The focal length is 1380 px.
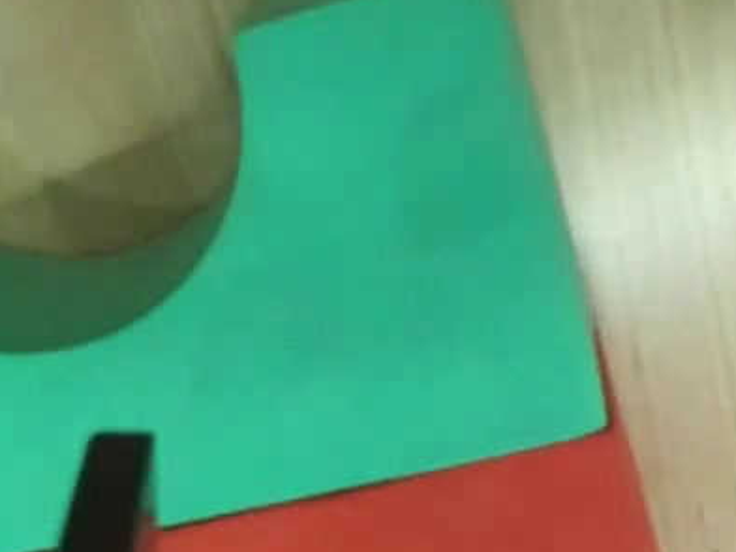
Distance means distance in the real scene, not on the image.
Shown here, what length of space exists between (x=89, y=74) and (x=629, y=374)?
0.108 meters

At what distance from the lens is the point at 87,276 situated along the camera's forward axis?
0.238 meters

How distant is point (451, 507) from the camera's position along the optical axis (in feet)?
0.722

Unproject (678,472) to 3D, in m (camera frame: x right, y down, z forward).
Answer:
(0.057, 0.036, 0.256)

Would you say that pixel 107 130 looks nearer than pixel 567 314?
No

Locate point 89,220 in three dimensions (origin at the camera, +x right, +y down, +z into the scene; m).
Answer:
(-0.050, -0.010, 0.243)

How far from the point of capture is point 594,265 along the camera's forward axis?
0.786 feet

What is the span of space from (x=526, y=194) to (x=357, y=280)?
2.8cm

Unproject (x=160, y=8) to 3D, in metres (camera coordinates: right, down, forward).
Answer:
(-0.034, -0.044, 0.226)

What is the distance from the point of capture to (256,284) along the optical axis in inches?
8.15

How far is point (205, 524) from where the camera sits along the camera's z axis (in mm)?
225

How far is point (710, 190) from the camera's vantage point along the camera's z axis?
0.233m

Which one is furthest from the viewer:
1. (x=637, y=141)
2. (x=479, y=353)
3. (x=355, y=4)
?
(x=637, y=141)

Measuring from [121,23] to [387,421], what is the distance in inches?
3.12

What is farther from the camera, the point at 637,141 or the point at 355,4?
the point at 637,141

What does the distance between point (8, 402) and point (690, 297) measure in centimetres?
11.7

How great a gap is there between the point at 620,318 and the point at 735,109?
4.1cm

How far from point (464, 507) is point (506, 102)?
0.219 feet

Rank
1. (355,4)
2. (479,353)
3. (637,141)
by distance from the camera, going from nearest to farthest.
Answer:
(355,4) < (479,353) < (637,141)

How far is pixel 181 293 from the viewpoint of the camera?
8.20 inches

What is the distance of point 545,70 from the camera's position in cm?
22.6

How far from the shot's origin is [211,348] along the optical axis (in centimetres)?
21.2

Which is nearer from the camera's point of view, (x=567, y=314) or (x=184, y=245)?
(x=567, y=314)
